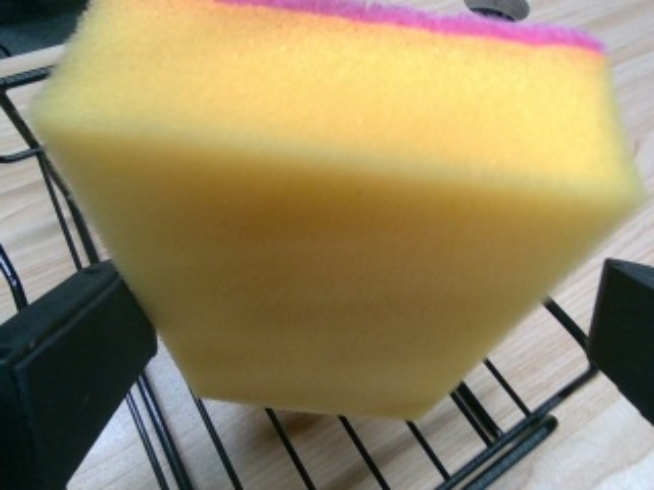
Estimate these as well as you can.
1. What depth would a depth sensor at the camera report for the yellow sponge @ (342,215)? Measure in m. Digits only.
0.050
2. Depth of the point at (640,231) from the viewer? Measure in m. Digits only.
0.225
3. Of the two, the point at (307,207) and the point at (620,370), which one is farther back?
point at (620,370)
4. does the point at (540,358) sit closer to the lens than the point at (652,390) does
Nope.
5. Looking from the camera, how much further away is the point at (19,58) than the point at (481,292)? Measure in m. Digits only.
0.203
6. need distance the yellow sponge @ (342,215) to the point at (640,231)
Measure in m. Digits only.
0.235
